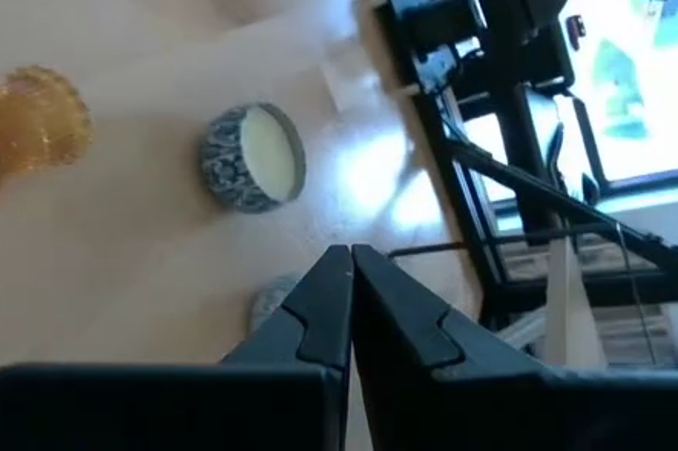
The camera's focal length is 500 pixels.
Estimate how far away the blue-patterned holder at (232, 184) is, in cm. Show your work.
True span ≈ 5.7 cm
Edges: (235, 108), (269, 209)
Span in pixels = sqrt((269 - 235)^2 + (209 - 108)^2) = 107 px
Depth = focal length * true span / span in pixels = 500 * 5.7 / 107 = 26.6 cm
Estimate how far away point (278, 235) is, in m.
0.322
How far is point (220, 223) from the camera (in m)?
0.280
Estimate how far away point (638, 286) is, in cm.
56.5
